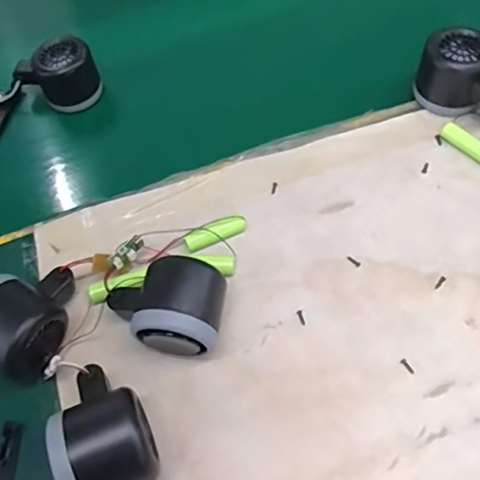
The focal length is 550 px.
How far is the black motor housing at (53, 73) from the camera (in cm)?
54.6
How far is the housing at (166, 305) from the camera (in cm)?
38.0
